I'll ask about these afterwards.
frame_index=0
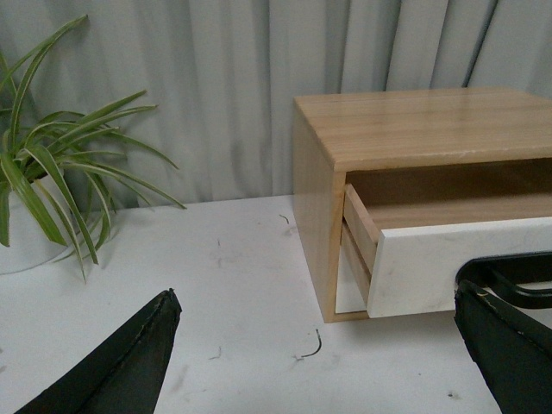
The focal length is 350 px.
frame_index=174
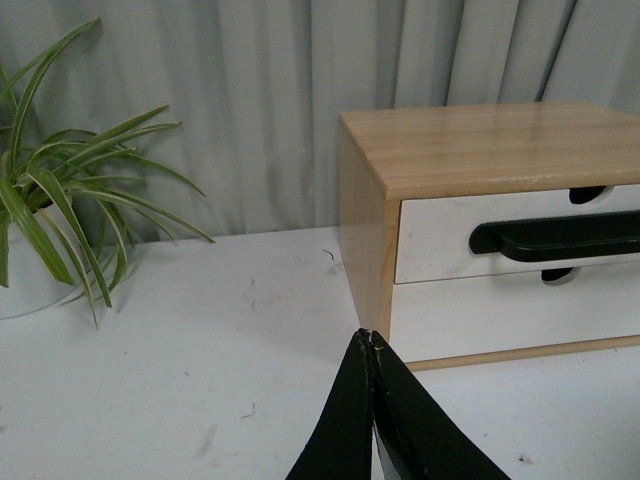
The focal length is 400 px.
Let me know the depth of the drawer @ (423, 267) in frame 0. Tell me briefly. Approximately 239 mm.
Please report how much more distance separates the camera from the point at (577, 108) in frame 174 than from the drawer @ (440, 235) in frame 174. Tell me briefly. 204 mm more distance.
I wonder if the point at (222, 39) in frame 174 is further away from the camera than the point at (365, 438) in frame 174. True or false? true
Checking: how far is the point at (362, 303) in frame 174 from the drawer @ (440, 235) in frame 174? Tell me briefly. ~152 mm
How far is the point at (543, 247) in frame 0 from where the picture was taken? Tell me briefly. About 238 mm.
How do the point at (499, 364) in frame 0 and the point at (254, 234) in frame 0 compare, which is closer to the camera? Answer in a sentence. The point at (499, 364) in frame 0 is in front.
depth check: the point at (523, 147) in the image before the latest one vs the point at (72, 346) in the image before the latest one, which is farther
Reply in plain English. Looks like the point at (72, 346) in the image before the latest one.
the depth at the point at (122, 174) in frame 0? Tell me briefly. Roughly 576 mm from the viewpoint.
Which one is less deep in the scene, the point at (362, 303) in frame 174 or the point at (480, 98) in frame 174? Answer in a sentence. The nearer one is the point at (362, 303) in frame 174.
